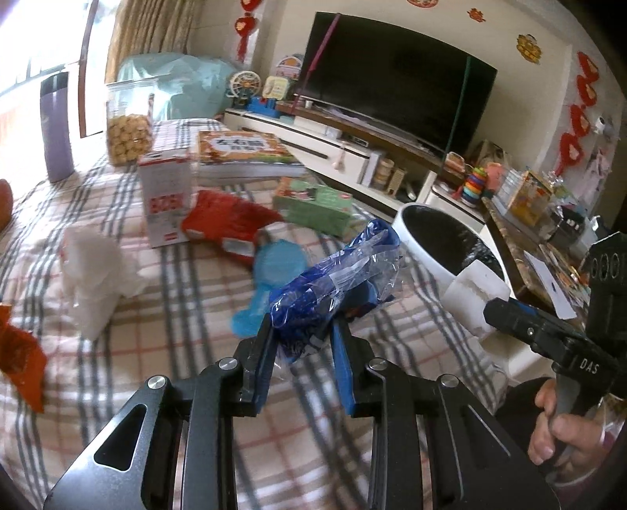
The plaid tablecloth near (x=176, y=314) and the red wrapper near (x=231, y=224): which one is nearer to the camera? the plaid tablecloth
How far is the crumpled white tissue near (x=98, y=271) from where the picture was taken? 11.3 cm
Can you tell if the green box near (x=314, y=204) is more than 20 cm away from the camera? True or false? true
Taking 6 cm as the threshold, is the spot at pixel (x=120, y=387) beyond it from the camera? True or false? true
